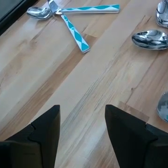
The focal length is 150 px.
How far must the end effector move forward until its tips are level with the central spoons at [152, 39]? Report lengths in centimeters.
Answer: 12.8
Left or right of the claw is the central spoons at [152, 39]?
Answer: right
